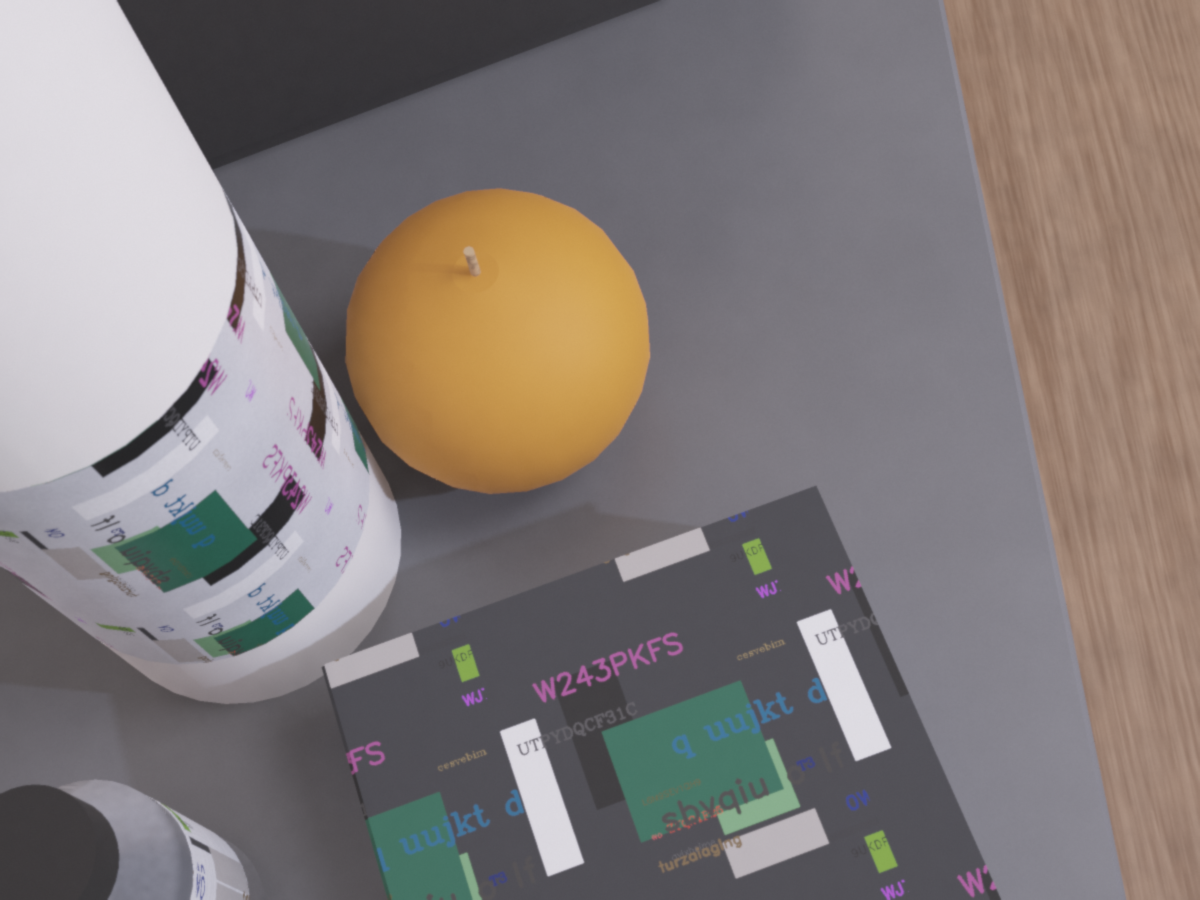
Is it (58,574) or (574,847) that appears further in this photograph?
(574,847)

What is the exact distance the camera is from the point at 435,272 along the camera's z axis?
39.5 cm

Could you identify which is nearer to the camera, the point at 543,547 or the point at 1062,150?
the point at 543,547

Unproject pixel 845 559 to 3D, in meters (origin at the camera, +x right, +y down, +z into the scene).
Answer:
(0.061, 0.027, 0.396)

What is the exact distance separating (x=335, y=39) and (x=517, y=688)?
20.3cm

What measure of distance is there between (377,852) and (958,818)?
0.451 ft

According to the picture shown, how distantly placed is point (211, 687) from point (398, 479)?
8.0 cm

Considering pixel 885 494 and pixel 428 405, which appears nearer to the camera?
pixel 428 405

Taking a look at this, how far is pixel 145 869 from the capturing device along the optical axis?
340 mm

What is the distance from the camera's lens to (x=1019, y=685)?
415mm

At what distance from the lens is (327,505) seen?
0.38 m

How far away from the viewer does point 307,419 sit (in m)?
0.35

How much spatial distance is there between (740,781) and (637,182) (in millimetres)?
197

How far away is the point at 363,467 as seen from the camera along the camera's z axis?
0.41 m

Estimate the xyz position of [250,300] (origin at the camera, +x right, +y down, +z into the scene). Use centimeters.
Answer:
(-6.9, -3.0, 31.4)

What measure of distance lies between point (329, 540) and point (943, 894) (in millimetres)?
167

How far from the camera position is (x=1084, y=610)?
1337 millimetres

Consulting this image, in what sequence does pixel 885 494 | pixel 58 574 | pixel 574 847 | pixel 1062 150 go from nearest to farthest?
pixel 58 574, pixel 574 847, pixel 885 494, pixel 1062 150

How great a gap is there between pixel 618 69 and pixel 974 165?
11.6 cm

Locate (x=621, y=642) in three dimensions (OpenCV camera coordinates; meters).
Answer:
(0.005, 0.048, 0.393)

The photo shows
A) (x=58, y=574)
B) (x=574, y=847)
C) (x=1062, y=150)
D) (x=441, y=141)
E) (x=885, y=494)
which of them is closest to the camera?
(x=58, y=574)

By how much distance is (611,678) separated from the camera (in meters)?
0.39

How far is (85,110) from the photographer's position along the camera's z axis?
9.40 inches
